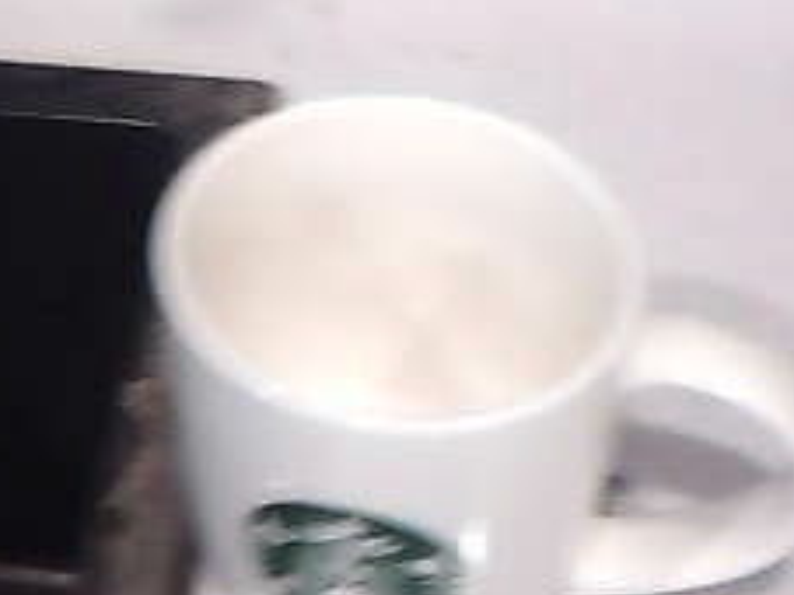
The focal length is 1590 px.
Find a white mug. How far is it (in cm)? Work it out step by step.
Location: (400, 288)
Endpoints: (182, 479), (641, 289)
Size in pixels = sqrt((641 - 182)^2 + (479 - 289)^2) = 497 px
True size ≈ 9.4 cm
Depth = focal length * true size / size in pixels = 1590 * 9.4 / 497 = 30.1 cm
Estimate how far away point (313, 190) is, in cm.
31.9
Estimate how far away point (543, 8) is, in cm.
49.9
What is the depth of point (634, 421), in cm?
37.1
